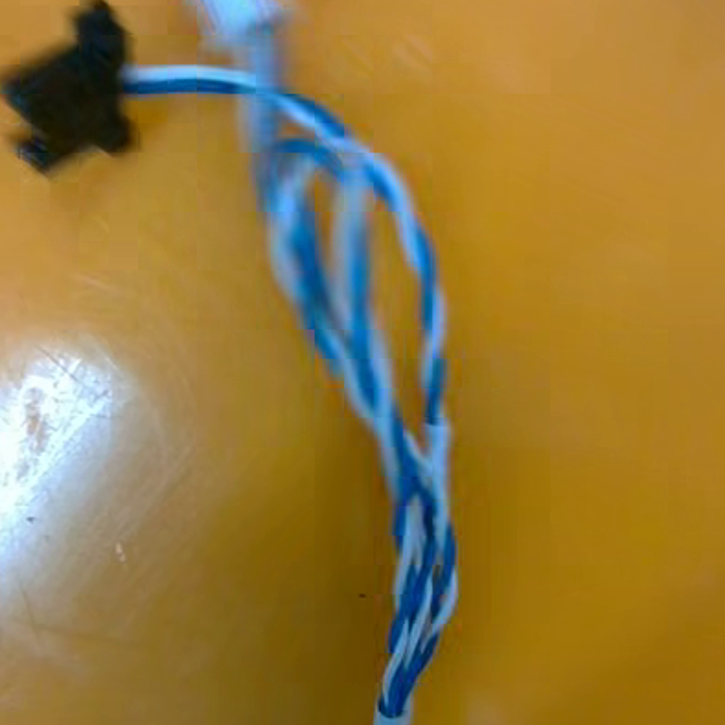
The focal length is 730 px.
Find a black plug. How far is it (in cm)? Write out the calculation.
Location: (67, 92)
Edge pixels: (8, 103), (123, 70)
Size in pixels = sqrt((123 - 8)^2 + (103 - 70)^2) = 120 px
Real size ≈ 1.1 cm
Depth = focal length * real size / size in pixels = 730 * 1.1 / 120 = 6.7 cm
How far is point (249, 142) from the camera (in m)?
0.071
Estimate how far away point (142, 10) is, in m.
0.066
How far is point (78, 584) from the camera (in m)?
0.088
